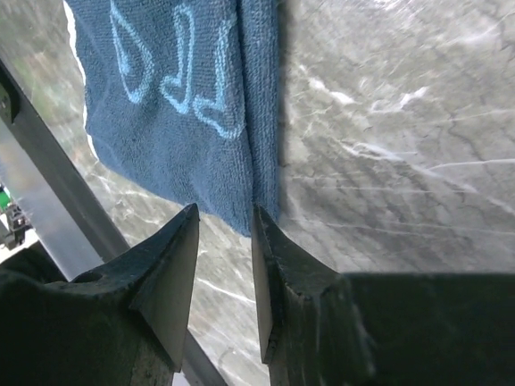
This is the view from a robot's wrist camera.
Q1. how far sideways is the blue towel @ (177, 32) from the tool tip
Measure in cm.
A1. left by 1.9

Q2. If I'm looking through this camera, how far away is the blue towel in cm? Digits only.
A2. 14.4

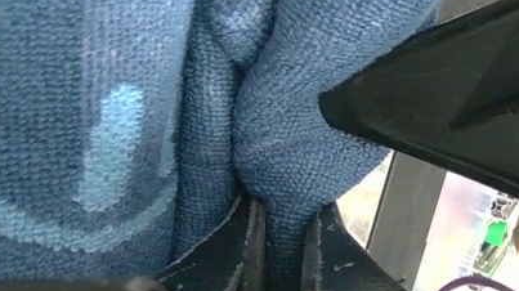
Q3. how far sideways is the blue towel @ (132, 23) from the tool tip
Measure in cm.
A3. left by 2.7

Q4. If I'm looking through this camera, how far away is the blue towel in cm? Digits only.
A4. 9.0

